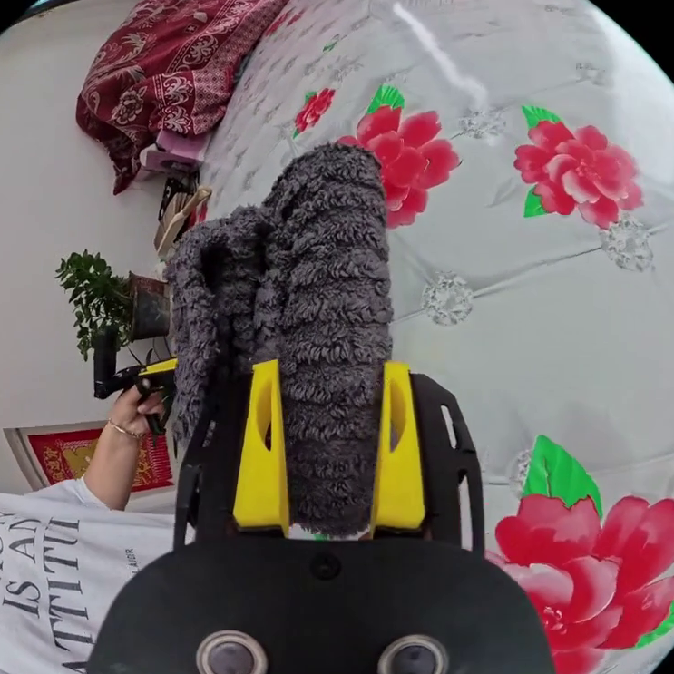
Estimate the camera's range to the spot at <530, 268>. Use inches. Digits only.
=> 5.0
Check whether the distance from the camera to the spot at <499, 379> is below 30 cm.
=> Yes.
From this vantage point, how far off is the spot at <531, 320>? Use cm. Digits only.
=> 12.7
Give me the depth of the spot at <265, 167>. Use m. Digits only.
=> 0.382
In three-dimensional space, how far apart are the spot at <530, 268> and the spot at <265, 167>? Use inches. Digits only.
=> 16.9
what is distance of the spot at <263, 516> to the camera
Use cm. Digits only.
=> 5.4
